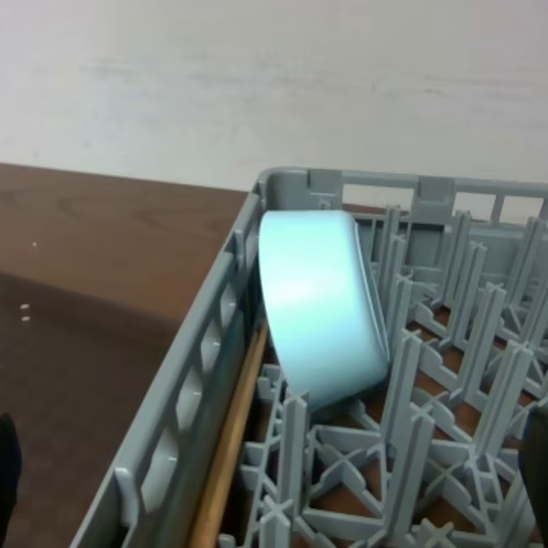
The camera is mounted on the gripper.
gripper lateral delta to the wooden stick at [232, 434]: Left: 22 mm.
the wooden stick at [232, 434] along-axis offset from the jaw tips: 141 mm.
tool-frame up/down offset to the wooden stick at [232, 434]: Down: 126 mm.
